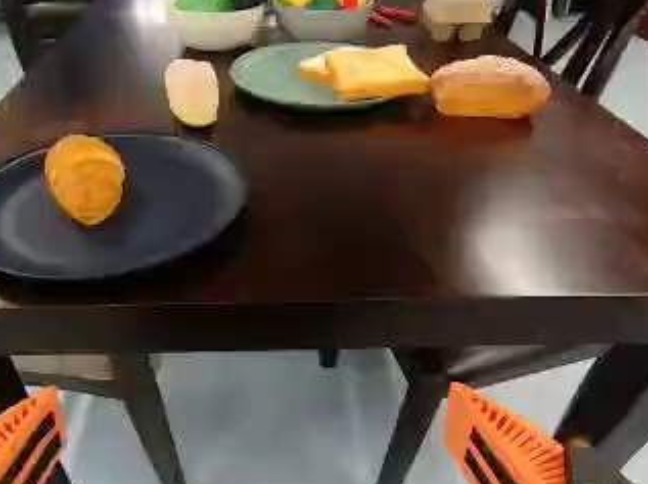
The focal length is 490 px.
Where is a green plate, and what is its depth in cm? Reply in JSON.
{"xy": [283, 86], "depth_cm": 65.5}
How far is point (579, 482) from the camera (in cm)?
11.9
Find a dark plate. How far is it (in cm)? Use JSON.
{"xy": [178, 207], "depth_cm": 43.3}
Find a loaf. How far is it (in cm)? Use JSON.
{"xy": [489, 90], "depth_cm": 56.5}
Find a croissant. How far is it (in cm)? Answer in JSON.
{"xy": [84, 180], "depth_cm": 40.6}
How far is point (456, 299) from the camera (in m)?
0.349
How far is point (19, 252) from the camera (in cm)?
38.1
